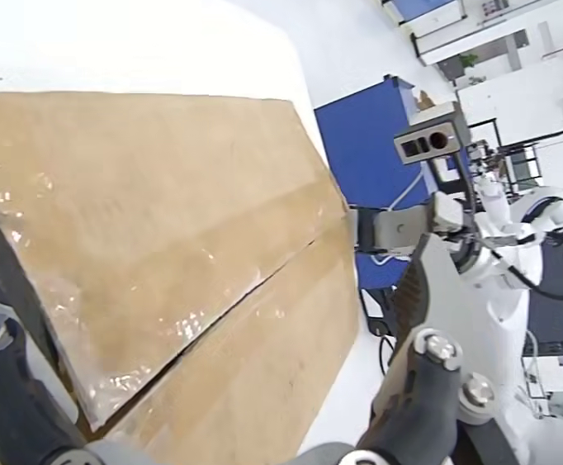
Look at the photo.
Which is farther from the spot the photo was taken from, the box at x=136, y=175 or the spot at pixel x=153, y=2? I think the spot at pixel x=153, y=2.
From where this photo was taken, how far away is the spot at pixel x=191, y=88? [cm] Around 51.3 centimetres.
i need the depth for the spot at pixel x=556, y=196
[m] Depth: 2.308 metres.
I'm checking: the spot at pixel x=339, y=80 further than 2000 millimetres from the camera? Yes
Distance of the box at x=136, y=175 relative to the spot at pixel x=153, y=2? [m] They're about 0.426 metres apart.
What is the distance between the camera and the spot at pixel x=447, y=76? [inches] Roughly 267.7 inches from the viewpoint.
